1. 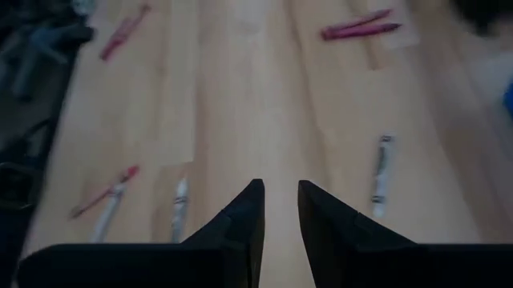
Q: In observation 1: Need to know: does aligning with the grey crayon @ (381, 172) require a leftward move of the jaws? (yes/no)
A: no
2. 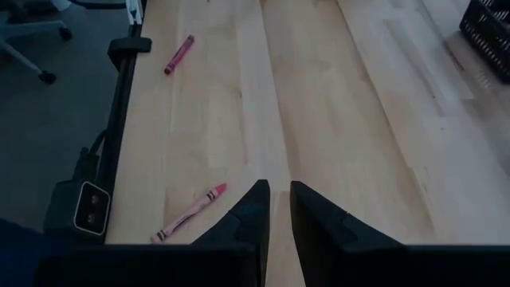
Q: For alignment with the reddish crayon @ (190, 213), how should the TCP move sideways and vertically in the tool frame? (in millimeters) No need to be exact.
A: 79 millimeters left / 105 millimeters down
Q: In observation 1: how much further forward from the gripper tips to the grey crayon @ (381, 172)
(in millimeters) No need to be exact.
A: approx. 125 millimeters
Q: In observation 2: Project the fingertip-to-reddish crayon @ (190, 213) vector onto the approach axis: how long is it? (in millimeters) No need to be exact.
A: approx. 132 millimeters
